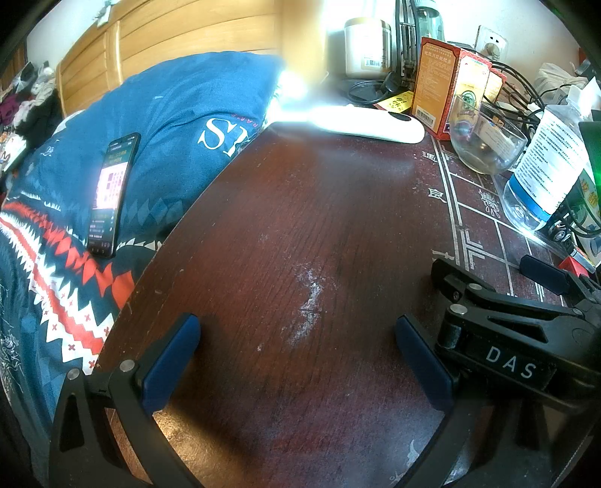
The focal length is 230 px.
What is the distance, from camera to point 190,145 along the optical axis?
23.1 centimetres

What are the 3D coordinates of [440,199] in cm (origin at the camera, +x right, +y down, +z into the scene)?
(13.2, -4.8, 18.6)

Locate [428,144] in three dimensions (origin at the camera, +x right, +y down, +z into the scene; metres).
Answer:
(0.168, -0.138, 0.246)

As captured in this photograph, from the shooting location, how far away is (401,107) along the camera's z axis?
0.924 ft

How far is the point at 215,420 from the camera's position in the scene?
0.093m

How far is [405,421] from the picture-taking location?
89 millimetres

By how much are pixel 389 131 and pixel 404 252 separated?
153 mm

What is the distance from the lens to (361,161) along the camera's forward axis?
215mm

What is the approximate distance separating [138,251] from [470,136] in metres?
0.373

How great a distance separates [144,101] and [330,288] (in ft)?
1.132

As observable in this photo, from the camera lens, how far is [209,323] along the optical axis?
0.413 ft

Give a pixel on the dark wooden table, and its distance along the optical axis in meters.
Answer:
[301,225], 0.168 meters

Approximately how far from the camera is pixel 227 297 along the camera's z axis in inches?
5.36

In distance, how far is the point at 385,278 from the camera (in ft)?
0.465

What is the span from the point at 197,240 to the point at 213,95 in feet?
0.669

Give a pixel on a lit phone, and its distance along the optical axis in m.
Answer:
(113, 195), 0.197 m

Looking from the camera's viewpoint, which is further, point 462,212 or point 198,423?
point 462,212

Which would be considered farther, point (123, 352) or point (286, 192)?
point (286, 192)

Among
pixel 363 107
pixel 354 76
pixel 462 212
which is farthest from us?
pixel 354 76
